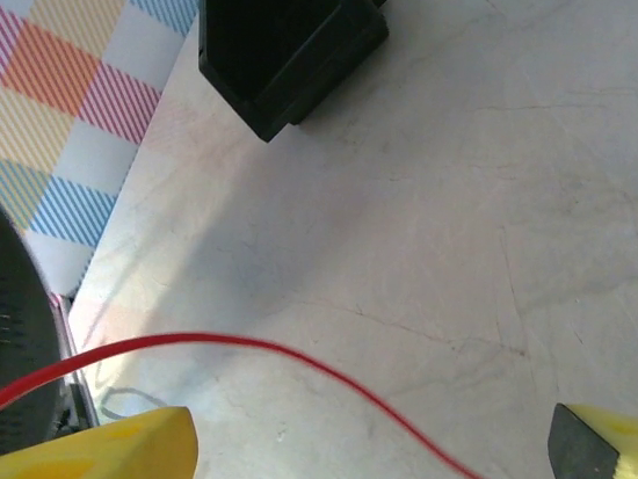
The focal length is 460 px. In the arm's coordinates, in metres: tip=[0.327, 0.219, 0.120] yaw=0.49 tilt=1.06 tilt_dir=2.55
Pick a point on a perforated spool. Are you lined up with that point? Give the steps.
Perforated spool: at (29, 346)
Spot straight below the gripper: (561, 441)
Gap right in the image ≈ -0.100 m
Gap up in the image ≈ 0.025 m
Image right, in the arm's axes = (cos(yaw), sin(yaw)) = (cos(0.49), sin(0.49)) = (0.882, 0.471)
Image up, in the arm's axes = (-sin(yaw), cos(yaw)) = (-0.471, 0.882)
Move = gap right × image right + gap up × image up = -0.100 × (0.882, 0.471) + 0.025 × (-0.471, 0.882) = (-0.100, -0.025) m
Target = tip + move = (0.327, 0.219) + (-0.100, -0.025) = (0.227, 0.194) m
Distance to move = √((-0.100)² + (-0.025)²) = 0.103 m
Lined up (within 0.02 m)? 0.103 ≥ 0.02, so no
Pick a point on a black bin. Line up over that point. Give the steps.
Black bin: at (282, 41)
Spot straight below the gripper: (561, 441)
Gap right in the image ≈ -0.185 m
Gap up in the image ≈ 0.341 m
Image right, in the arm's axes = (cos(yaw), sin(yaw)) = (cos(0.49), sin(0.49)) = (0.882, 0.471)
Image up, in the arm's axes = (-sin(yaw), cos(yaw)) = (-0.471, 0.882)
Move = gap right × image right + gap up × image up = -0.185 × (0.882, 0.471) + 0.341 × (-0.471, 0.882) = (-0.324, 0.214) m
Target = tip + move = (0.327, 0.219) + (-0.324, 0.214) = (0.003, 0.433) m
Distance to move = √((-0.324)² + 0.214²) = 0.388 m
Lined up before moving (within 0.02 m)? 0.388 ≥ 0.02, so no
